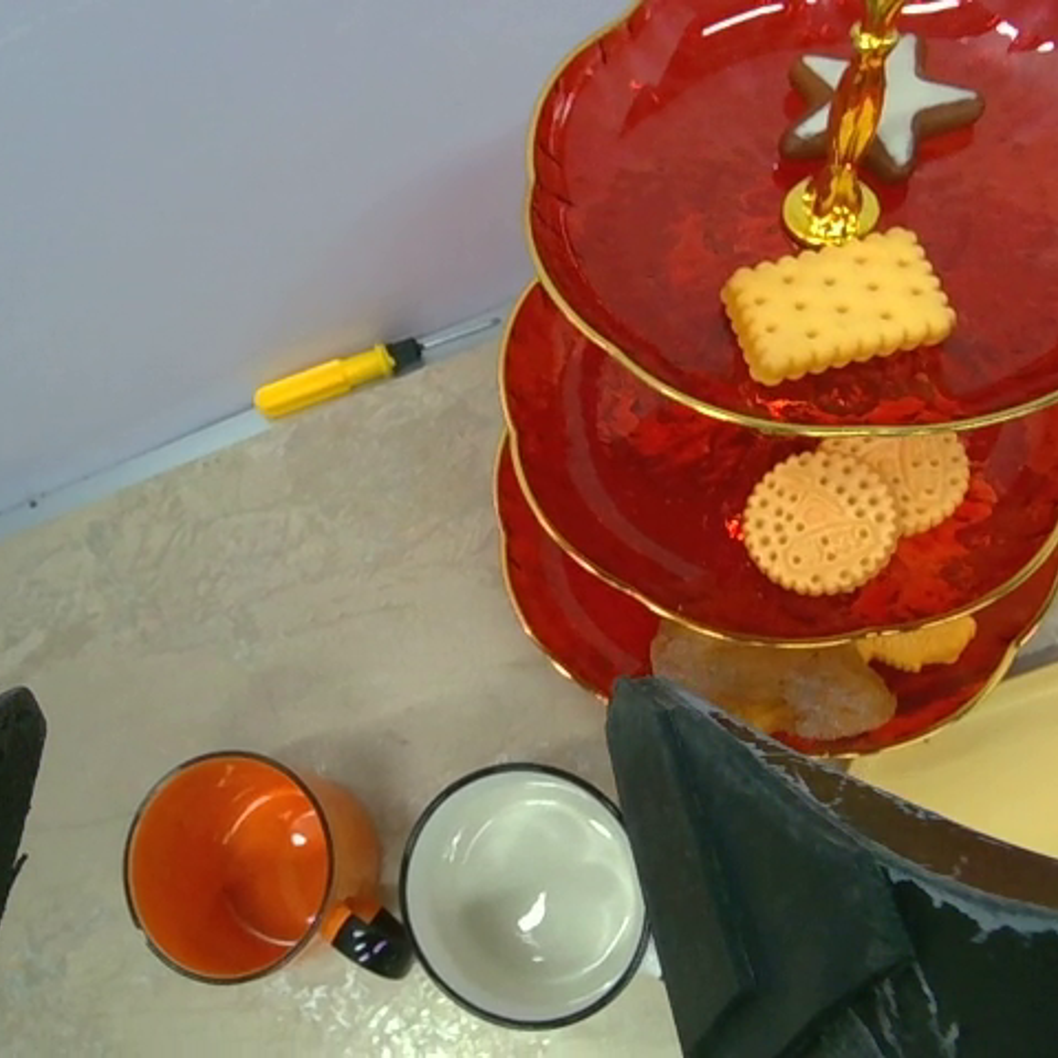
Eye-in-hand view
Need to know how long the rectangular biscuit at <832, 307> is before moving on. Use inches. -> 1.9 in.
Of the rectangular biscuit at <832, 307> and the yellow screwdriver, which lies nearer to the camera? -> The rectangular biscuit.
